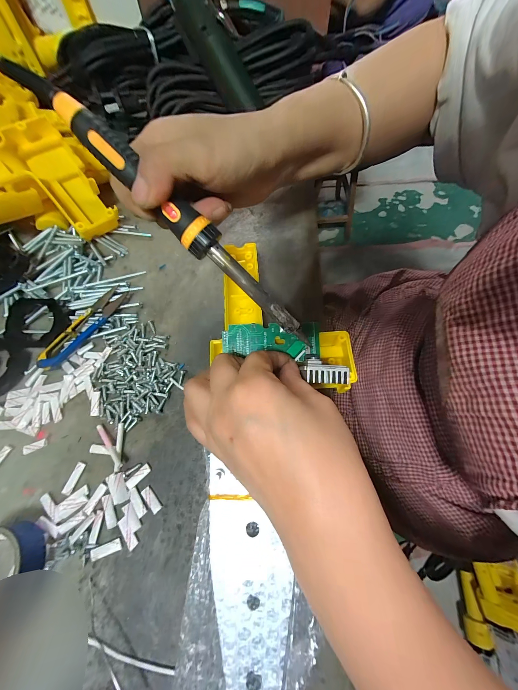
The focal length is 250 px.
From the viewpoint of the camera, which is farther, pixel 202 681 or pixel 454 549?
pixel 454 549

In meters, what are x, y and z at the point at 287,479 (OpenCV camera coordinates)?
(0.013, 0.062, 0.114)

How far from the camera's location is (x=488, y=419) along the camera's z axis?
0.544ft

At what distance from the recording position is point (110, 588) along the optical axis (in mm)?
169

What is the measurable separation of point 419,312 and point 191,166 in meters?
0.322

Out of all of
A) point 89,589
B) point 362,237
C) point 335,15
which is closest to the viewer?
point 89,589

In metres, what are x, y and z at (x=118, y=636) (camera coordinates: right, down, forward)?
(-0.090, 0.187, 0.159)

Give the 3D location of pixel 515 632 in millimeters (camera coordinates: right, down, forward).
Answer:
(628, 704, 607)

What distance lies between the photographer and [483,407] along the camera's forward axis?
169 millimetres

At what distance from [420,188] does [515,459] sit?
181.0 cm

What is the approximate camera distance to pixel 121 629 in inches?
6.32

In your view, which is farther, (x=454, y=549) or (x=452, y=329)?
(x=454, y=549)

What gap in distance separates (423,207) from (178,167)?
1.768m

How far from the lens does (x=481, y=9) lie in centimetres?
18.5

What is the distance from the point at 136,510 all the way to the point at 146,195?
0.710 feet

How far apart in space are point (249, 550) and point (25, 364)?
0.826 ft

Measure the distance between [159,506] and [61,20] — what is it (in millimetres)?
691

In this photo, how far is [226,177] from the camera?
0.157m

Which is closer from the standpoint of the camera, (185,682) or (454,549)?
(185,682)

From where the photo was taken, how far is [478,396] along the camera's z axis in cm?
17.2

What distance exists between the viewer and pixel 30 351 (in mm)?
238

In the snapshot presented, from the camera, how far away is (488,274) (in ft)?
0.572

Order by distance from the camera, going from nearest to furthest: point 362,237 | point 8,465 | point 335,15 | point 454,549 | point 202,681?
1. point 202,681
2. point 8,465
3. point 454,549
4. point 335,15
5. point 362,237
